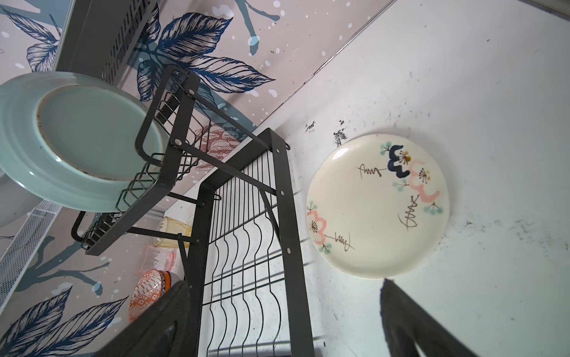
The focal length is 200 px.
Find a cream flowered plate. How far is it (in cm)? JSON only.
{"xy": [378, 198], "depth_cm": 28.9}
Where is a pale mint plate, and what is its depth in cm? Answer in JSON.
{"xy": [70, 120], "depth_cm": 24.1}
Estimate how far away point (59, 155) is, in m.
0.216
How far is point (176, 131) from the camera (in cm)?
24.2
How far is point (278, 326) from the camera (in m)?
0.317
